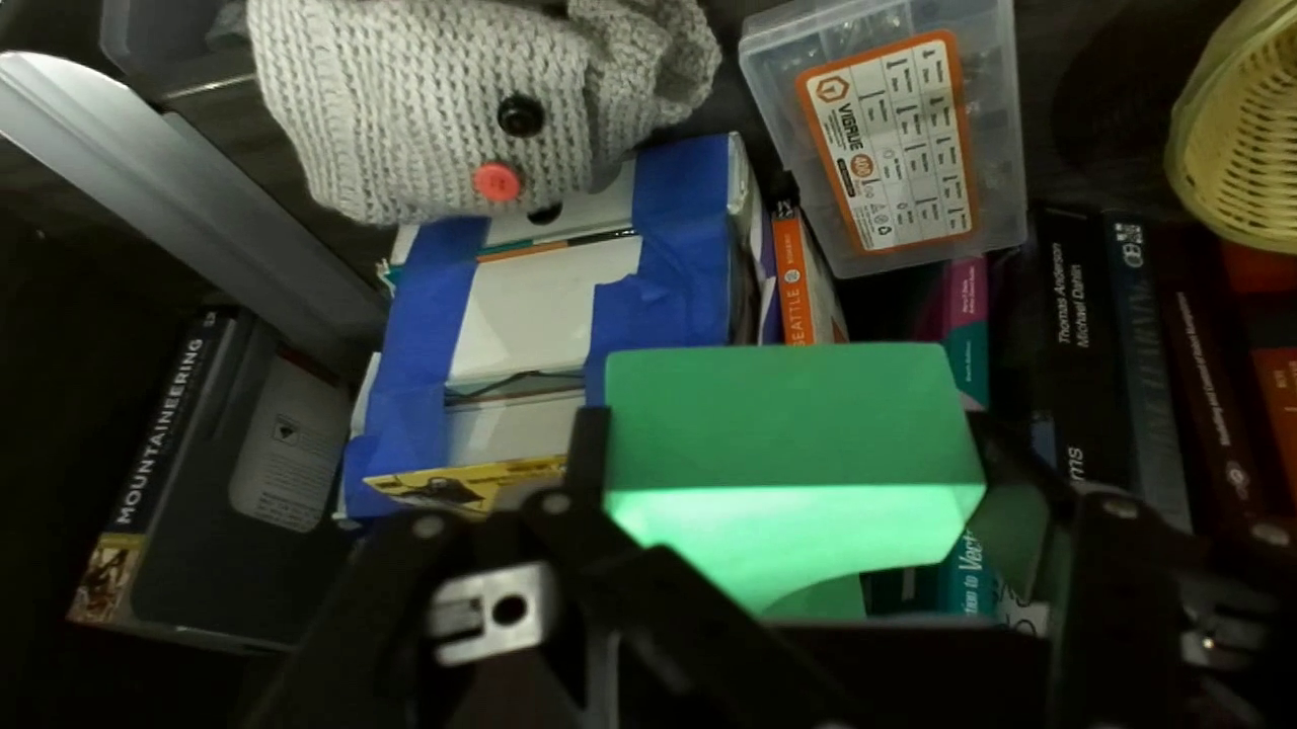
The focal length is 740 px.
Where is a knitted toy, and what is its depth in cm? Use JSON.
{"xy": [436, 112], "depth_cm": 28.7}
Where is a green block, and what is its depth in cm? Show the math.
Position in the image: (796, 425)
Edges: (792, 346), (798, 591)
Span in pixels = √((798 − 792)² + (591 − 346)²) = 245 px
True span ≈ 5.3 cm
Depth = focal length × true span / span in pixels = 740 × 5.3 / 245 = 16.0 cm
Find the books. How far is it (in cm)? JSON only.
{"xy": [1079, 304], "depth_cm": 36.0}
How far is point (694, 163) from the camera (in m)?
0.36
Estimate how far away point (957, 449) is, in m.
0.14
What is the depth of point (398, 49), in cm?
27.8
